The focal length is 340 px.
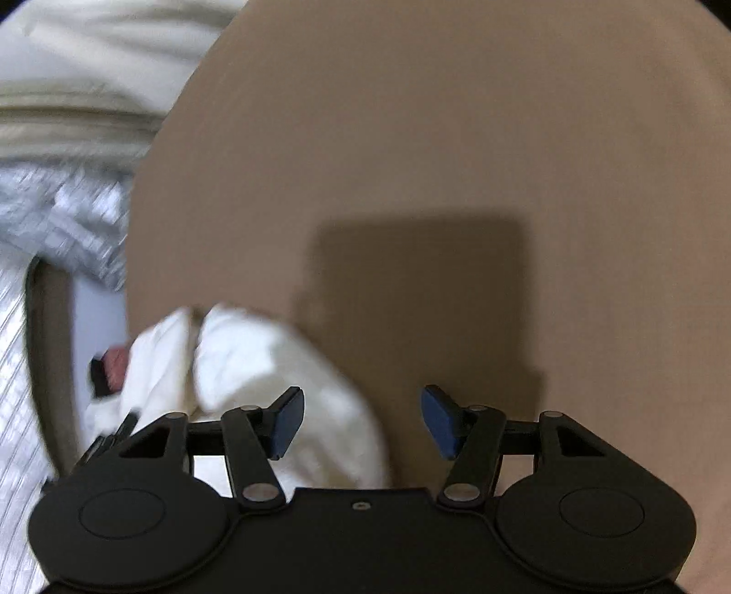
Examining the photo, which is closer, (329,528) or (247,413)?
(329,528)

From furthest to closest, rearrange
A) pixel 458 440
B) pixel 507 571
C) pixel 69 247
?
1. pixel 69 247
2. pixel 458 440
3. pixel 507 571

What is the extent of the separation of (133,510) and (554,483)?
78mm

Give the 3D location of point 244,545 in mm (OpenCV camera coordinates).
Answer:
(-18, 37, 42)

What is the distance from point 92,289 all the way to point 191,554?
1402mm

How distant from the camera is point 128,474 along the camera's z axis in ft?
0.171

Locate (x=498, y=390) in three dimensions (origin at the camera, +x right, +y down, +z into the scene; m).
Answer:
(0.060, 0.036, 0.139)

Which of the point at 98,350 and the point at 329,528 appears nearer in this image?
the point at 329,528

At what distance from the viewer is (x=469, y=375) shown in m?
0.149

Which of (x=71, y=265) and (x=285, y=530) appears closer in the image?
(x=285, y=530)

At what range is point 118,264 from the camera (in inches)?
39.96

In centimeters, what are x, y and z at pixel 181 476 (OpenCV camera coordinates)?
(-3.6, 3.3, 5.5)

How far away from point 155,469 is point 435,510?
0.183 ft

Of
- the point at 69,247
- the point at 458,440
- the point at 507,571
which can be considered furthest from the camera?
the point at 69,247

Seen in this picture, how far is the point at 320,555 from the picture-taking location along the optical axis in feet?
0.135

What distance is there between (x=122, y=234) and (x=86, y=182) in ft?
0.867

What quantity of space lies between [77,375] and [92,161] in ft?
2.624

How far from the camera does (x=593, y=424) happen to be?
10.9 cm

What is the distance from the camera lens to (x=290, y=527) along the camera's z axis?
0.155 ft

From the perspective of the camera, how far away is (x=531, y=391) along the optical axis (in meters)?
0.129

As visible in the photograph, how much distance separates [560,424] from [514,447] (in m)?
0.014

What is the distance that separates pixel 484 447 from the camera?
0.072 metres

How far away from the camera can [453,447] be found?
3.53 inches
